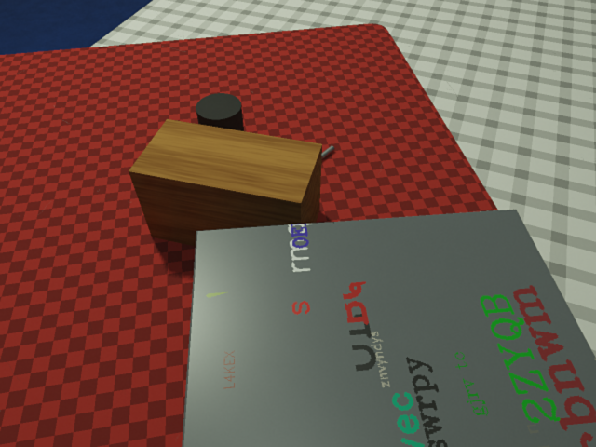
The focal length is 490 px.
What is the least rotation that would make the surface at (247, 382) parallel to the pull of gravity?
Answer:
90°
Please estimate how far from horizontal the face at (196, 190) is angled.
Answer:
90°
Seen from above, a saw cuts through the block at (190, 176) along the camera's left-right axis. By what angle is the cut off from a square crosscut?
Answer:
75°
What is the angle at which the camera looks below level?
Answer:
48°
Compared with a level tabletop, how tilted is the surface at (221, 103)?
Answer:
0°
